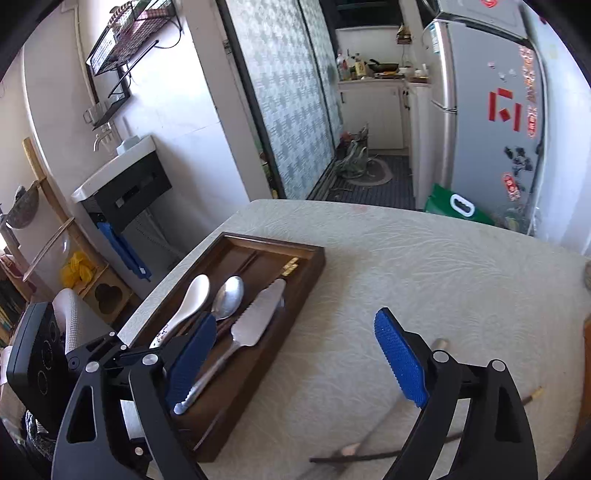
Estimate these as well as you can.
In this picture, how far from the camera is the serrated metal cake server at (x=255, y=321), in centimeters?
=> 22.6 cm.
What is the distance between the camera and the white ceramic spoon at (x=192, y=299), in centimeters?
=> 26.7 cm.
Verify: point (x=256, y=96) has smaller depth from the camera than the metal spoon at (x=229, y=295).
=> Nope.
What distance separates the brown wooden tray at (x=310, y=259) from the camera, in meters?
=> 0.267 m.
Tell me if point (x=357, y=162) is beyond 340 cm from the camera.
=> Nope.
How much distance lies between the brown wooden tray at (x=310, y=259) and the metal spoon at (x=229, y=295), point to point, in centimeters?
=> 10.6 cm.
